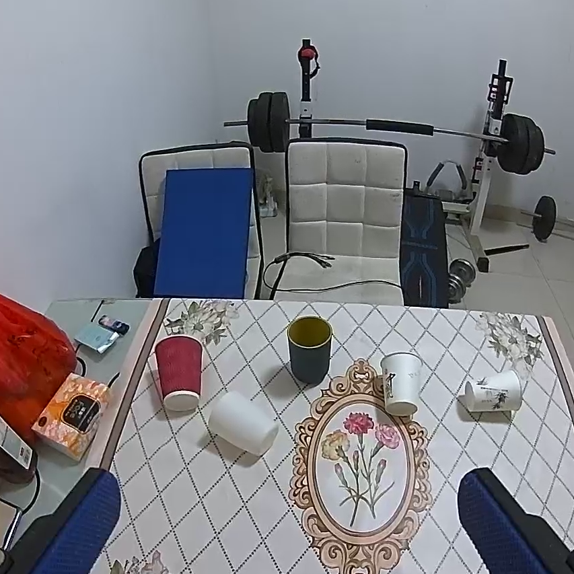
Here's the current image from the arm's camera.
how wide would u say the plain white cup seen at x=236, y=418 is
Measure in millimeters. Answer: Best guess: 69 millimeters.
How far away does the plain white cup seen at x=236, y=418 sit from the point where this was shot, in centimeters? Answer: I'd say 60.8 centimeters.
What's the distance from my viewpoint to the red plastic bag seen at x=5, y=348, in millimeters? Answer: 601 millimeters or so.
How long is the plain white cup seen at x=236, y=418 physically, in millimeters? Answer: It's 103 millimeters long.
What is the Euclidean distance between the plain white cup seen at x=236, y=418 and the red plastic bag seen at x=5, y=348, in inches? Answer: It comes to 16.9 inches.
